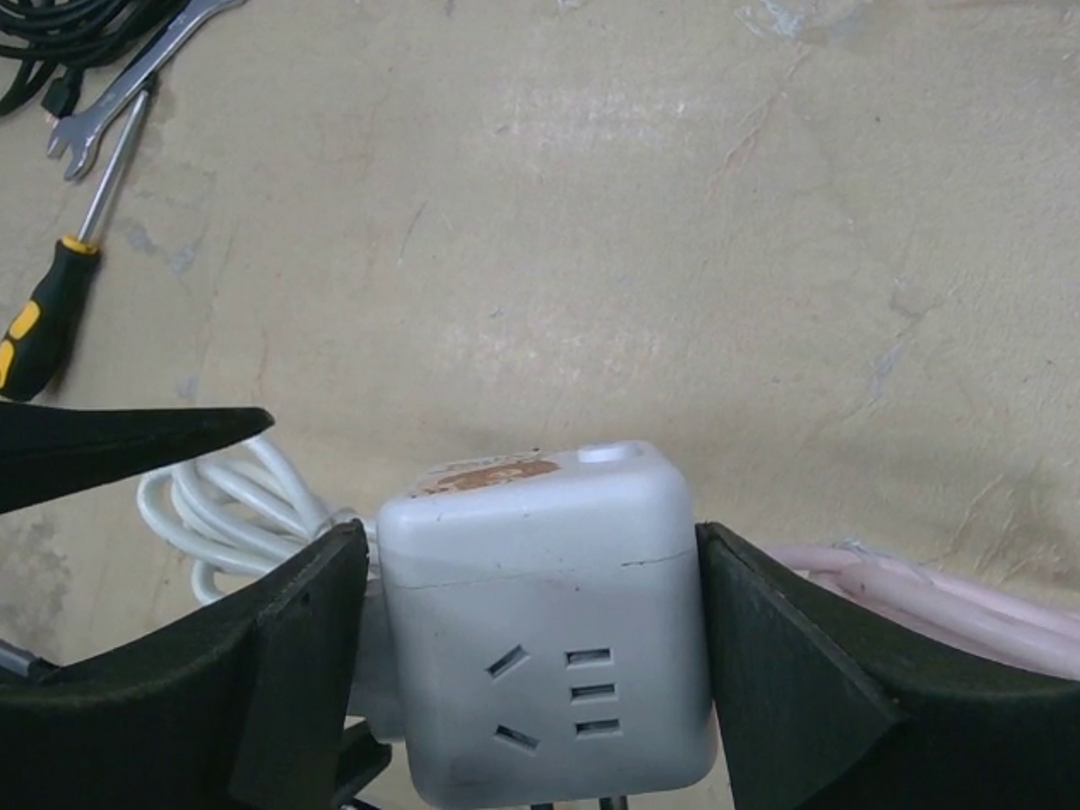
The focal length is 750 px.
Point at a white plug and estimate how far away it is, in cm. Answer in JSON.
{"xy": [536, 543], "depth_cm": 12.6}
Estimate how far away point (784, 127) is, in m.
0.268
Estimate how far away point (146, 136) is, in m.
0.401
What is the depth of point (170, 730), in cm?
6.7
